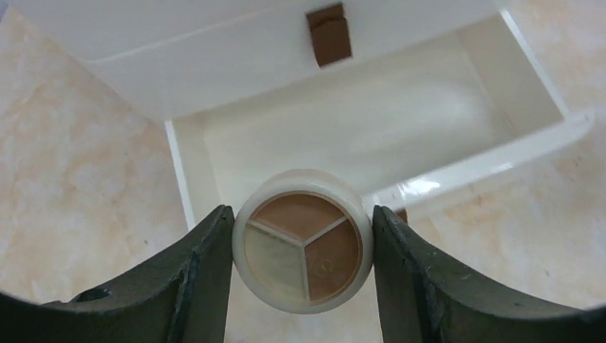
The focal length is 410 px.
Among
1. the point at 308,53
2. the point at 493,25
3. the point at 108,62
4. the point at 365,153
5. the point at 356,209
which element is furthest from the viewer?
the point at 365,153

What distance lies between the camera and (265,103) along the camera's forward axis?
355 millimetres

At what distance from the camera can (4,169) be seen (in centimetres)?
37.5

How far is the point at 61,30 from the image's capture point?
18.7 centimetres

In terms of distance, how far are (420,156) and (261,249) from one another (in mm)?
216

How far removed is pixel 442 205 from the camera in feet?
1.017

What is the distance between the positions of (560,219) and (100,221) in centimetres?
36.1

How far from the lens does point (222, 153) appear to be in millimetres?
346

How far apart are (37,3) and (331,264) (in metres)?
0.160

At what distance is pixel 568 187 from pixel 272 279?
26.4 cm

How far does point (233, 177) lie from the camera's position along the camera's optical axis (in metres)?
0.341

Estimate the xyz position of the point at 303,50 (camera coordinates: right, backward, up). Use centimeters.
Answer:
(0.0, -24.0, 7.1)

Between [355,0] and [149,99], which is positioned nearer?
[355,0]

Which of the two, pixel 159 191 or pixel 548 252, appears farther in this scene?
pixel 159 191

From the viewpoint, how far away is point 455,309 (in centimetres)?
6.6

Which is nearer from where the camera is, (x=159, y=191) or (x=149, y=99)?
(x=149, y=99)

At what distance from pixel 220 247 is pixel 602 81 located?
0.343 m

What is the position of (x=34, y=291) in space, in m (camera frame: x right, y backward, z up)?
(-0.220, -0.337, -0.098)

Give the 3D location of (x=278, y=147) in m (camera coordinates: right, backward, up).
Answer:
(-0.020, -0.343, 0.020)

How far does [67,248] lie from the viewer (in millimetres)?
344

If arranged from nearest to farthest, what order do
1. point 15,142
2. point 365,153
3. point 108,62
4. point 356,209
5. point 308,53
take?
point 356,209
point 108,62
point 308,53
point 365,153
point 15,142

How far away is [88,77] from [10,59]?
3.77 inches

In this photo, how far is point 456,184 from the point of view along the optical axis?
0.784 feet
